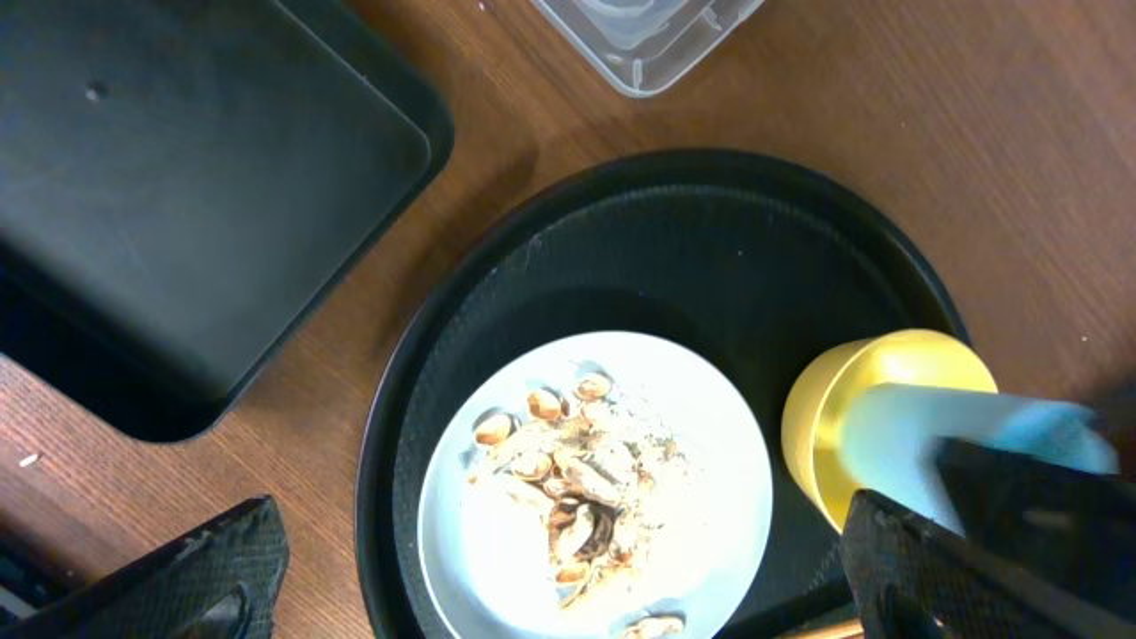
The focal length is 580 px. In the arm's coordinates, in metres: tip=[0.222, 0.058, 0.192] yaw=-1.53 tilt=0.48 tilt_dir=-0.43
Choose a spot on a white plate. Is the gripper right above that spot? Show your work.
White plate: at (483, 556)
Going straight down, the gripper lands at: (474, 375)
Gap right in the image ≈ 0.005 m
Gap up in the image ≈ -0.093 m
Image right, in the arm's axes = (cos(yaw), sin(yaw)) = (cos(-1.53), sin(-1.53)) = (0.041, -0.999)
Image up, in the arm's axes = (-sin(yaw), cos(yaw)) = (0.999, 0.041)
Move = gap right · image right + gap up · image up = 0.005 · (0.041, -0.999) + (-0.093) · (0.999, 0.041) = (-0.093, -0.009) m
Target = tip + move = (0.222, 0.058) + (-0.093, -0.009) = (0.129, 0.049) m
Length of the move = √((-0.093)² + (-0.009)²) = 0.093 m
Lined up (within 0.02 m)? 0.093 ≥ 0.02, so no
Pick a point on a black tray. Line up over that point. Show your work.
Black tray: at (707, 249)
Going straight down, the gripper lands at: (474, 375)
Gap right in the image ≈ 0.126 m
Gap up in the image ≈ 0.068 m
Image right, in the arm's axes = (cos(yaw), sin(yaw)) = (cos(-1.53), sin(-1.53)) = (0.041, -0.999)
Image up, in the arm's axes = (-sin(yaw), cos(yaw)) = (0.999, 0.041)
Move = gap right · image right + gap up · image up = 0.126 · (0.041, -0.999) + 0.068 · (0.999, 0.041) = (0.073, -0.123) m
Target = tip + move = (0.222, 0.058) + (0.073, -0.123) = (0.295, -0.065) m
Length of the move = √(0.073² + (-0.123)²) = 0.143 m
Lined up before the move (within 0.02 m)? 0.143 ≥ 0.02, so no
